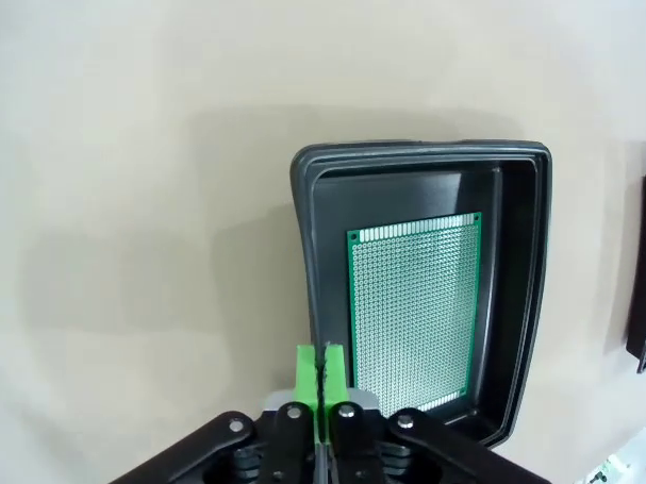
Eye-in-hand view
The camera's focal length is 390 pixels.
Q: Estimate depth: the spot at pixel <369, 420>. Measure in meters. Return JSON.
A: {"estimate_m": 0.102}
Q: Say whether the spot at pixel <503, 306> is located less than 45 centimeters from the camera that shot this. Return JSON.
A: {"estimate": true}
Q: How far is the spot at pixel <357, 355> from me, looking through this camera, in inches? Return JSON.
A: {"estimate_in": 6.9}
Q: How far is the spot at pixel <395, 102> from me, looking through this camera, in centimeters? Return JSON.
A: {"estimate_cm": 17.5}
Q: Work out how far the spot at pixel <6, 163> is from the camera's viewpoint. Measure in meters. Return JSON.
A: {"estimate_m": 0.134}
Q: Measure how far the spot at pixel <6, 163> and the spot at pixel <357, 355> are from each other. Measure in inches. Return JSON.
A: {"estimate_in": 7.6}
